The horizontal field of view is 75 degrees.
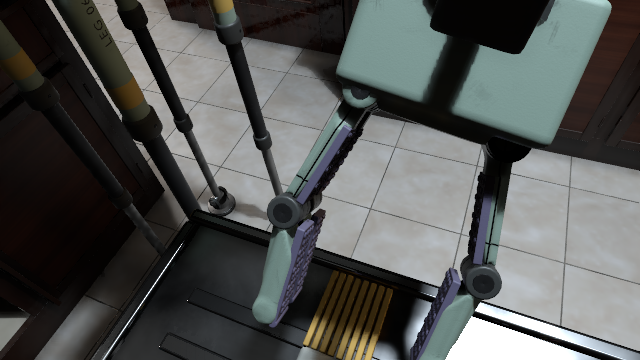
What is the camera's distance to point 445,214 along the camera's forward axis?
136.8cm

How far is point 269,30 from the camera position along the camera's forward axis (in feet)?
6.623

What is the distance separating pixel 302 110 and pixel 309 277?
1497 millimetres

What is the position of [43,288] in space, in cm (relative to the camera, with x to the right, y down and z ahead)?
(-75.5, 29.6, 113.3)

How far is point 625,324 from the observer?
3.627 ft

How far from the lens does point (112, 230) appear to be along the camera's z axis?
131.6 cm

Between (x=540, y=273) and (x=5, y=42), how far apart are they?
136.5cm

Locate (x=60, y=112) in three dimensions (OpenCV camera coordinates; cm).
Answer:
(-49.0, -12.8, 78.4)

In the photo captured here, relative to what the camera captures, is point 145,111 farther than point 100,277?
No

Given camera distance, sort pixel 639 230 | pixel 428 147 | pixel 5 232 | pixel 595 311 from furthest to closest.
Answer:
1. pixel 428 147
2. pixel 639 230
3. pixel 595 311
4. pixel 5 232

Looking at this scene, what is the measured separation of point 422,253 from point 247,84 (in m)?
0.746

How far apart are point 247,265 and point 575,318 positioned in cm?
115.1

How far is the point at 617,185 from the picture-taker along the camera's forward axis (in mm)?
1378

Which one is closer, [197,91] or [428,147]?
[428,147]

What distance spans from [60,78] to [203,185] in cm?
61.6

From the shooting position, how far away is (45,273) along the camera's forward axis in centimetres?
113.3

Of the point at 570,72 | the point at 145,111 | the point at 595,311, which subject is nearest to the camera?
the point at 570,72

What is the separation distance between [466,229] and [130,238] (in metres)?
1.122

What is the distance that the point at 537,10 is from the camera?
3.70 inches

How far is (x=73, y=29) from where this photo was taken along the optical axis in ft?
1.730

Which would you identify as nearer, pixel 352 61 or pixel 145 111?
pixel 352 61

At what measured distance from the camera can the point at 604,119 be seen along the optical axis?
128.7 centimetres

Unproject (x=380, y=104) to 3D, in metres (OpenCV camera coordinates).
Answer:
(0.024, -0.030, 0.163)
